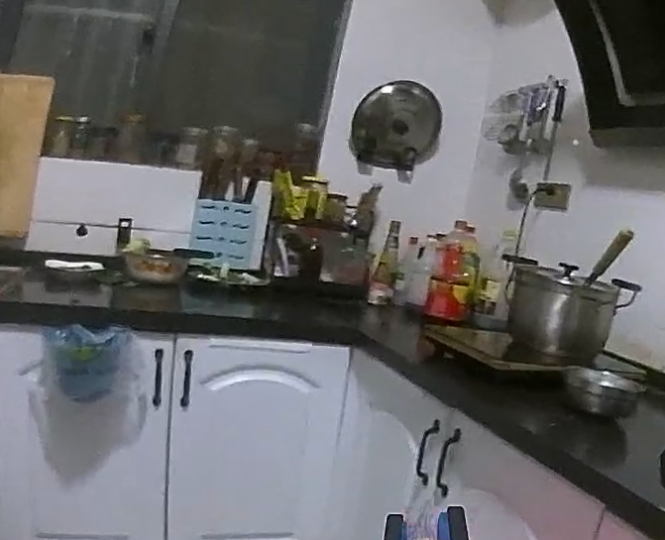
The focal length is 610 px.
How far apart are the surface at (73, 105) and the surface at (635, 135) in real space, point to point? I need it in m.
1.59
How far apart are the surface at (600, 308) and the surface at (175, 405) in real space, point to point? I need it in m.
0.91
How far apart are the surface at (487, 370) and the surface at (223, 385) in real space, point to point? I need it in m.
0.59
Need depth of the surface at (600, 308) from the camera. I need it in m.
1.11
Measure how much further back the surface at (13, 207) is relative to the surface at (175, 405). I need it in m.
0.30
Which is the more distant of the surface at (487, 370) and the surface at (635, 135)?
surface at (635, 135)
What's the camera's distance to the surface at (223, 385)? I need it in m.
1.32
